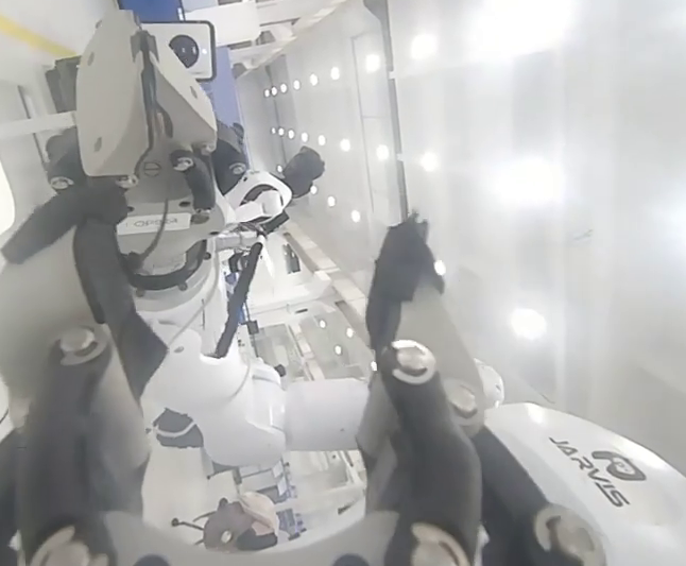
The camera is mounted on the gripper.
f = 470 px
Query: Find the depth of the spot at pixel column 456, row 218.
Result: Its depth is about 7.40 metres.
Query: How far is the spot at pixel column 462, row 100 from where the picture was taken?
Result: Looks like 6.96 metres.
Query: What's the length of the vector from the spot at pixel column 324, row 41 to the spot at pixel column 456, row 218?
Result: My estimate is 4.04 metres.
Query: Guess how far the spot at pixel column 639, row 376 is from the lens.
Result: 5.80 metres, roughly.
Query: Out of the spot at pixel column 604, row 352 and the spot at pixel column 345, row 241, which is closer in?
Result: That's the spot at pixel column 604, row 352.
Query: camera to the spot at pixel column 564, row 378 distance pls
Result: About 6.52 metres from the camera.
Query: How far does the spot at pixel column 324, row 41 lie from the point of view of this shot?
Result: It's 8.31 metres away.
